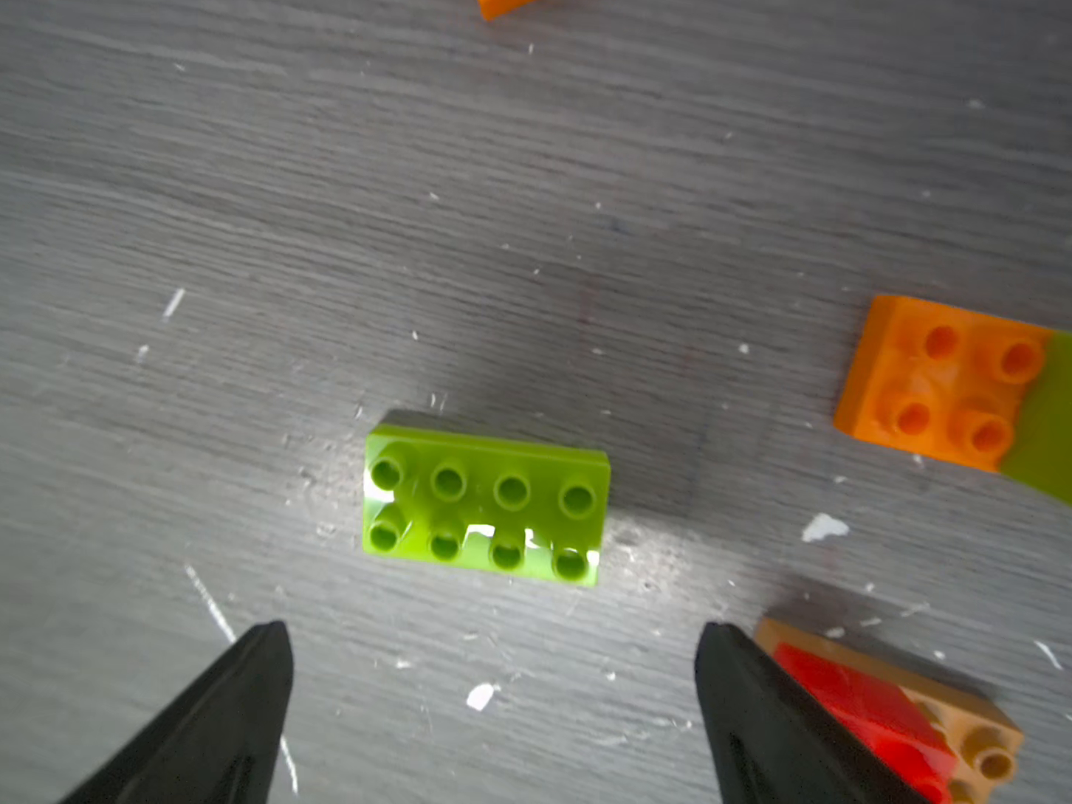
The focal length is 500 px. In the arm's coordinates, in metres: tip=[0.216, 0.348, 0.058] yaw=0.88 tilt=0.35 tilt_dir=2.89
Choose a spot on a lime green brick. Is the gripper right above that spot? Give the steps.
Lime green brick: pixel (486, 503)
Going straight down, the gripper lands at: (529, 568)
Error right in the image: about -0.010 m
Error up in the image: about 0.017 m
Image right, in the arm's axes = (cos(yaw), sin(yaw)) = (cos(0.88), sin(0.88)) = (0.637, 0.771)
Image up, in the arm's axes = (-sin(yaw), cos(yaw)) = (-0.771, 0.637)
Move = error right * image right + error up * image up = -0.010 * (0.637, 0.771) + 0.017 * (-0.771, 0.637) = (-0.019, 0.003) m
Goal = tip + move = (0.216, 0.348) + (-0.019, 0.003) = (0.197, 0.351) m
Distance to move = sqrt((-0.019)^2 + 0.003^2) = 0.019 m
Lined up (within 0.02 m)? 0.019 < 0.02, so yes
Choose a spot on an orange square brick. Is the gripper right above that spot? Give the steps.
Orange square brick: pixel (944, 371)
Going straight down, the gripper lands at: (529, 568)
Error right in the image: about 0.089 m
Error up in the image: about 0.048 m
Image right, in the arm's axes = (cos(yaw), sin(yaw)) = (cos(0.88), sin(0.88)) = (0.637, 0.771)
Image up, in the arm's axes = (-sin(yaw), cos(yaw)) = (-0.771, 0.637)
Move = error right * image right + error up * image up = 0.089 * (0.637, 0.771) + 0.048 * (-0.771, 0.637) = (0.020, 0.099) m
Goal = tip + move = (0.216, 0.348) + (0.020, 0.099) = (0.236, 0.447) m
Distance to move = sqrt(0.020^2 + 0.099^2) = 0.101 m
Lined up (within 0.02 m)? 0.101 >= 0.02, so no
